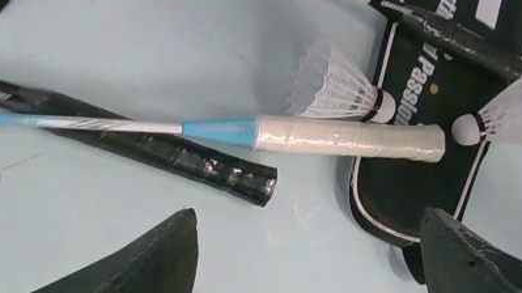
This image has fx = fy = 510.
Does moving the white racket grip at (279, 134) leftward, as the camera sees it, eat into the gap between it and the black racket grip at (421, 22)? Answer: No
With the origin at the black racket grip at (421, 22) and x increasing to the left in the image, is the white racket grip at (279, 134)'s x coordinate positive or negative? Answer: Positive
